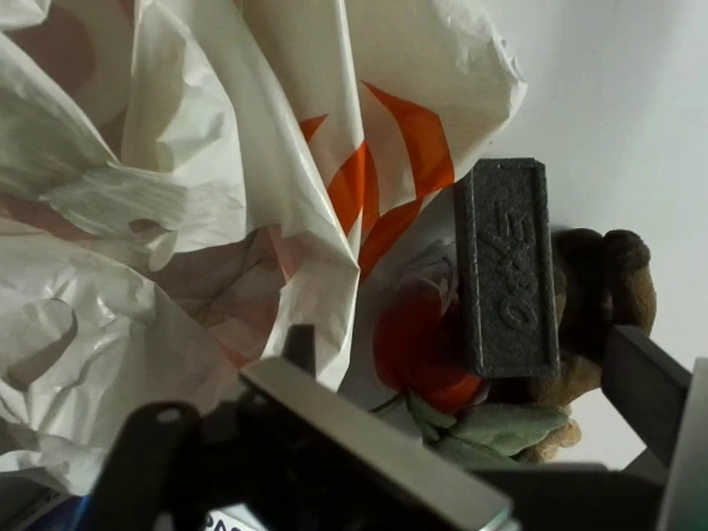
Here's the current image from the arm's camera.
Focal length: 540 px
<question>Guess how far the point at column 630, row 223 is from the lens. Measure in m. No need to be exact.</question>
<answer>Approx. 0.37 m</answer>
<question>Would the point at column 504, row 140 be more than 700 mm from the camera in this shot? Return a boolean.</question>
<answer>False</answer>
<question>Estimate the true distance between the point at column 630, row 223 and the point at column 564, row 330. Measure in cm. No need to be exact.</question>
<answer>Approx. 9 cm</answer>
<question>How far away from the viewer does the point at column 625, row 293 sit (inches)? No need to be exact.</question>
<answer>Approx. 13 in</answer>
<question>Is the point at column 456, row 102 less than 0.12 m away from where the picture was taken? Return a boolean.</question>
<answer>False</answer>
